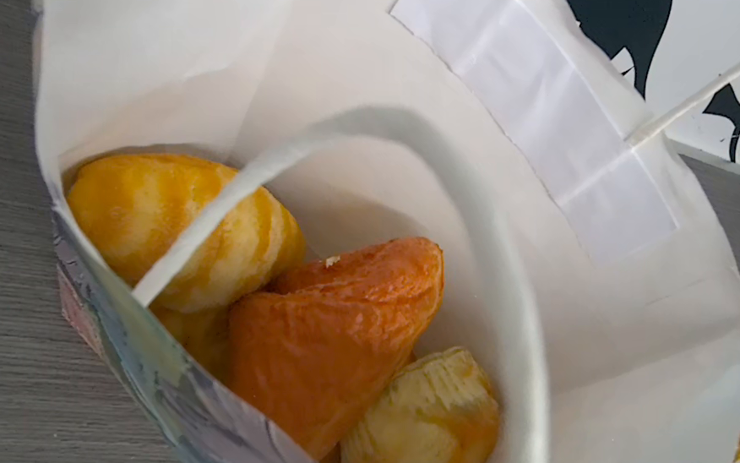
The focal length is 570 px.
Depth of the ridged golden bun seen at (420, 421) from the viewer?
0.249 m
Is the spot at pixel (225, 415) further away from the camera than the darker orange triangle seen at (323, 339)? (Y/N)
N
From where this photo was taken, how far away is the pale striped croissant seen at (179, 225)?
0.224 m
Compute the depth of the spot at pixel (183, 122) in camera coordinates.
0.245 m
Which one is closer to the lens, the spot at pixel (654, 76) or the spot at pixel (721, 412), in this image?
The spot at pixel (721, 412)
